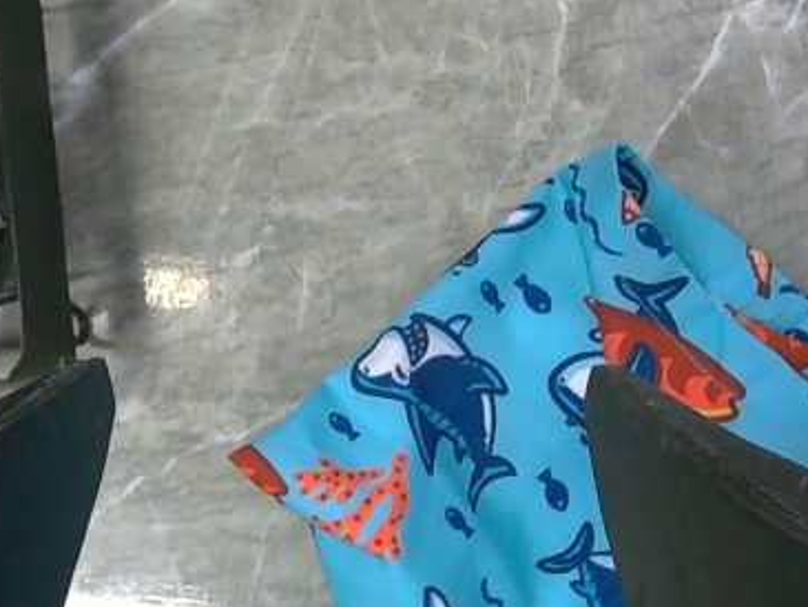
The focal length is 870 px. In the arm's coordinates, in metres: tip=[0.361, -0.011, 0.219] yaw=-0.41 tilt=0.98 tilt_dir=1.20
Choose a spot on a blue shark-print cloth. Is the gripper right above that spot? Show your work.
Blue shark-print cloth: at (525, 393)
Spot straight below the gripper: (395, 374)
Offset right in the image ≈ 0.050 m
Offset up in the image ≈ -0.008 m
Image right, in the arm's axes = (cos(yaw), sin(yaw)) = (cos(-0.41), sin(-0.41)) = (0.917, -0.399)
Image up, in the arm's axes = (-sin(yaw), cos(yaw)) = (0.399, 0.917)
Move = offset right · image right + offset up · image up = 0.050 · (0.917, -0.399) + (-0.008) · (0.399, 0.917) = (0.043, -0.027) m
New position = tip + move = (0.361, -0.011) + (0.043, -0.027) = (0.404, -0.038) m
Length of the move = √(0.043² + (-0.027)²) = 0.051 m
Lined up (within 0.02 m)? 0.051 ≥ 0.02, so no
